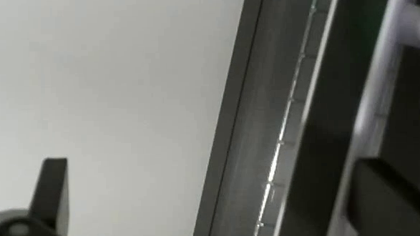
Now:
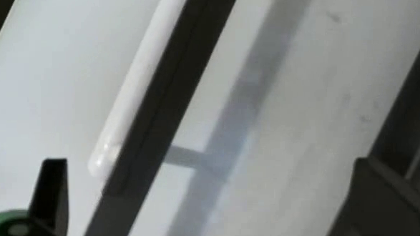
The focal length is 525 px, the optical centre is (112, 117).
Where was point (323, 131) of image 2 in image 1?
[140, 141]
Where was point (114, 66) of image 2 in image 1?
out of view
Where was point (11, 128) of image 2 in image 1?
out of view
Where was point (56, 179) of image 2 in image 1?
on the gripper
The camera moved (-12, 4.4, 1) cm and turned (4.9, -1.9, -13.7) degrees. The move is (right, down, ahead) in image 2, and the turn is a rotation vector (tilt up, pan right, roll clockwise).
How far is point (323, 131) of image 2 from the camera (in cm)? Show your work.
In image 1: (140, 141)
Lens distortion: small
With the camera's turn undone = (140, 141) rotated by (-4.9, 1.9, 13.7) degrees = (146, 194)
Parallax in x = 146 - 323 = -177 px
Pixels from centre = 146 - 112 = 34 px
Depth = (focal length · move right - pixels from centre · move ahead) / parallax = (525 · (-12) - 34 · 1) / (-177) = (-6300 - 34) / (-177) = -6334 / (-177) = 35.8 cm
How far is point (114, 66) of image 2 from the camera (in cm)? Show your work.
In image 1: out of view, so can't triangulate
Depth by eye ≈ 36.0 cm
